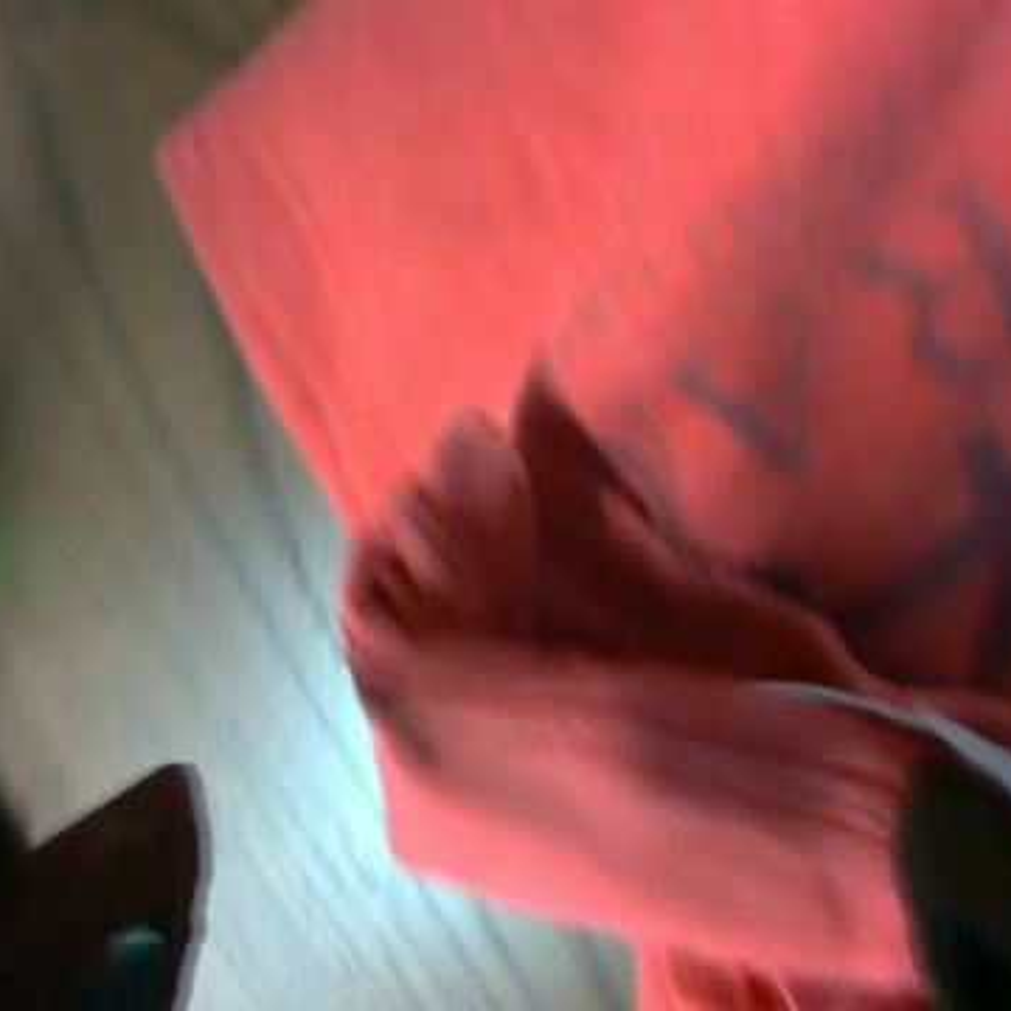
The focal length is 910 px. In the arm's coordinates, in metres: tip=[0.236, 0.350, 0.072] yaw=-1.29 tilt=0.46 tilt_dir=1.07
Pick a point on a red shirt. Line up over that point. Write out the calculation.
Red shirt: at (835, 366)
Spot straight below the gripper: (627, 725)
Gap right in the image ≈ 0.024 m
Gap up in the image ≈ 0.050 m
Image right, in the arm's axes = (cos(yaw), sin(yaw)) = (cos(-1.29), sin(-1.29)) = (0.277, -0.961)
Image up, in the arm's axes = (-sin(yaw), cos(yaw)) = (0.961, 0.277)
Move = gap right × image right + gap up × image up = 0.024 × (0.277, -0.961) + 0.050 × (0.961, 0.277) = (0.055, -0.009) m
New position = tip + move = (0.236, 0.350) + (0.055, -0.009) = (0.291, 0.341) m
Length of the move = √(0.055² + (-0.009)²) = 0.056 m
Already lined up (within 0.02 m)? 0.056 ≥ 0.02, so no
